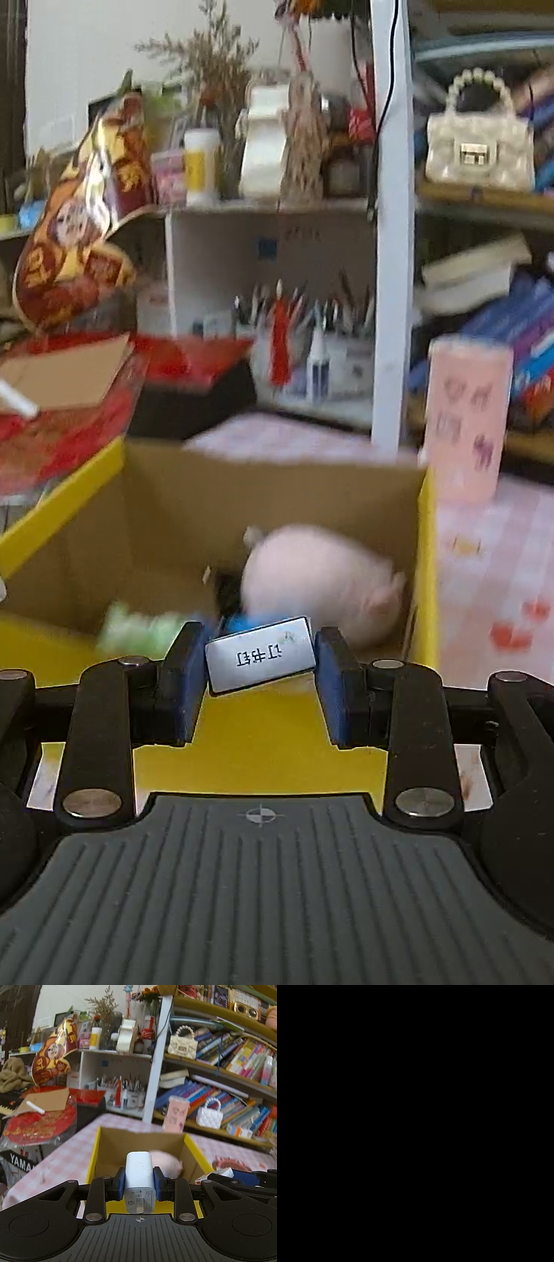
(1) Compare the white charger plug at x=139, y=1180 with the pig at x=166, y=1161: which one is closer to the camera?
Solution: The white charger plug.
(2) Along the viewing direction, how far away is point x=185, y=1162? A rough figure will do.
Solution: Approx. 0.40 m.
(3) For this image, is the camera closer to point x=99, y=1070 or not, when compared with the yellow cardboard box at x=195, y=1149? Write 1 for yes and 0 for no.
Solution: 0
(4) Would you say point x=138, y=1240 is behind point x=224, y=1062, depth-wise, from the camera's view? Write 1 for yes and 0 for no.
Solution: 0
